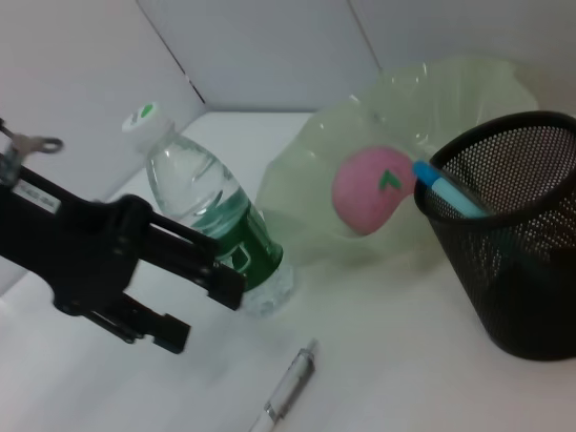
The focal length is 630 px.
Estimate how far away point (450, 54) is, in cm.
51.8
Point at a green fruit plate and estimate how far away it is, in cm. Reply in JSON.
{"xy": [450, 95], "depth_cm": 51.6}
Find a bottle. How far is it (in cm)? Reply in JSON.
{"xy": [217, 225], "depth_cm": 45.0}
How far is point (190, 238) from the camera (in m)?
0.36
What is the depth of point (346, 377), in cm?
40.6
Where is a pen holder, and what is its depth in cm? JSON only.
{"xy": [518, 253], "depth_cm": 29.8}
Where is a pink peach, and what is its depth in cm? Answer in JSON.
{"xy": [371, 189], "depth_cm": 45.9}
